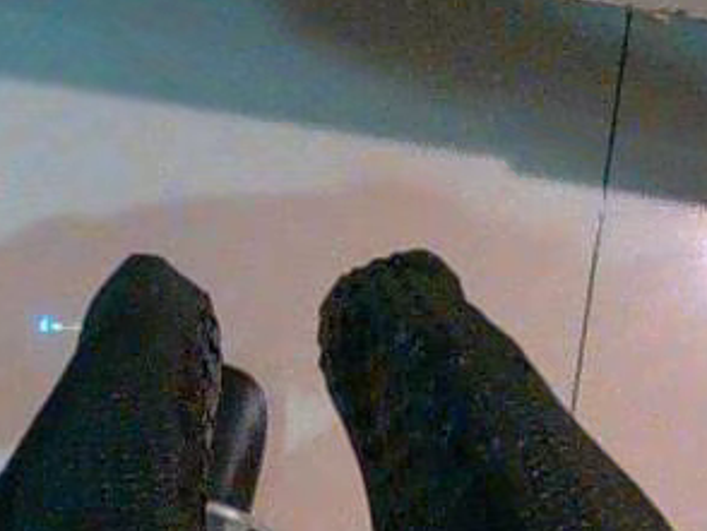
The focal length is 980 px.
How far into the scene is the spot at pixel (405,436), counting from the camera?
The camera is separated from the spot at pixel (405,436) by 82 millimeters.
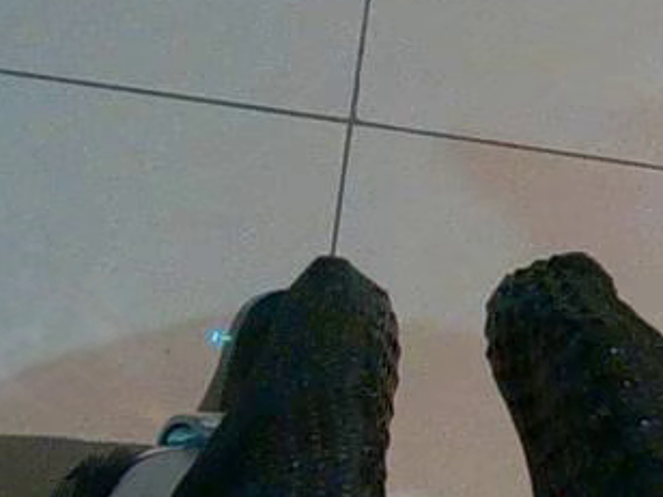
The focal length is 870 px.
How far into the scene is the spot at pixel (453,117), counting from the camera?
The camera is separated from the spot at pixel (453,117) by 626 millimeters.
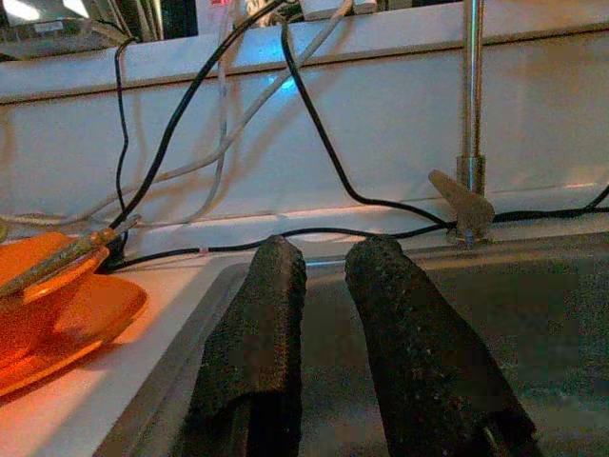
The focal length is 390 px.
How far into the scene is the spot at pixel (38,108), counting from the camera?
The camera is separated from the spot at pixel (38,108) by 423 millimeters.
